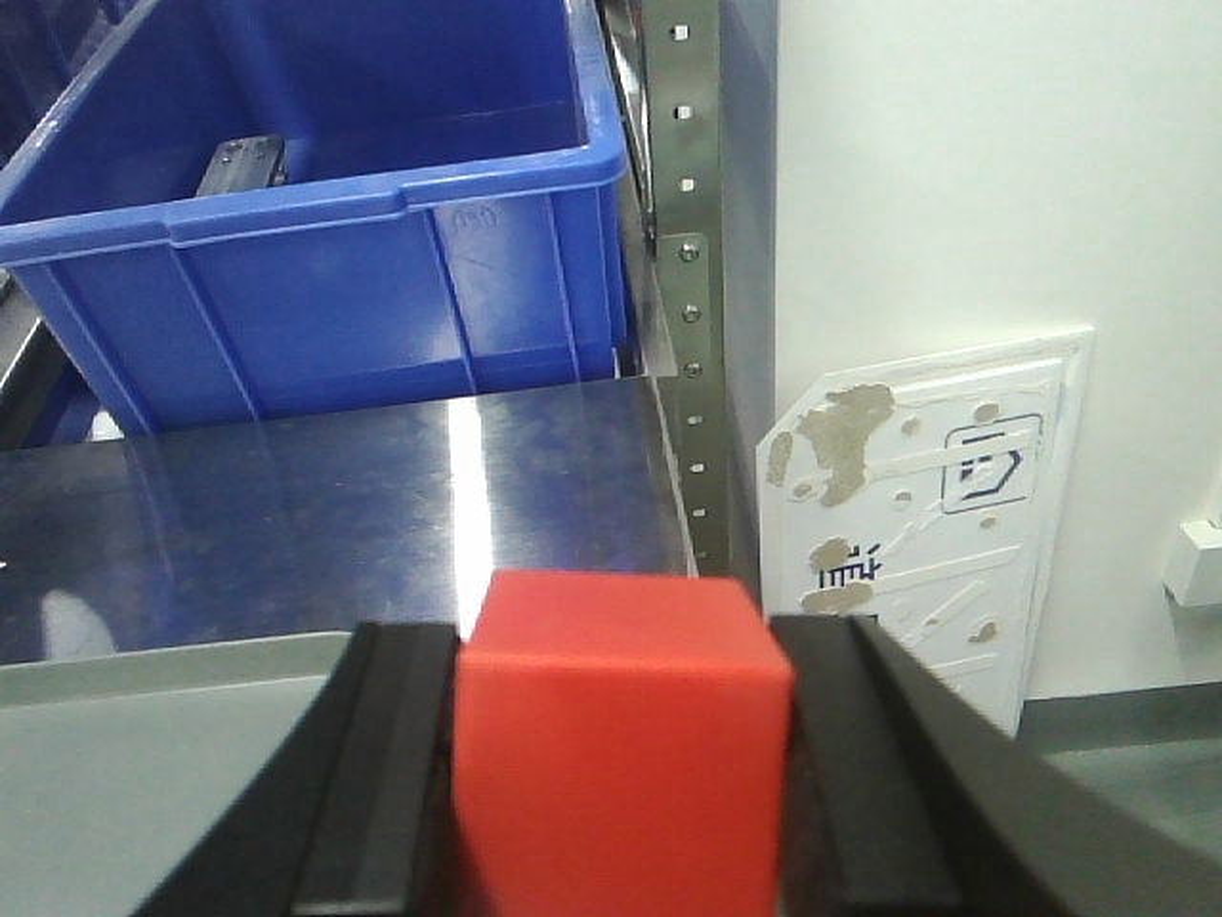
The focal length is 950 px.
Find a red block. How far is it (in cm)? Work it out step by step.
Position in the image: (621, 702)
Edges: (454, 742), (783, 752)
Apparent size = sqrt((783 - 454)^2 + (752 - 742)^2) = 329 px
Real size: about 3.3 cm
Distance from the camera = focal length * real size / apparent size = 950 * 3.3 / 329 = 9.5 cm
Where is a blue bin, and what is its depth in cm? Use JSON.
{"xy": [434, 249], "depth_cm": 51.2}
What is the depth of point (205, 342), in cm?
54.3
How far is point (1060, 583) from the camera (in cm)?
105.2
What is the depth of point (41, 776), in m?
0.365
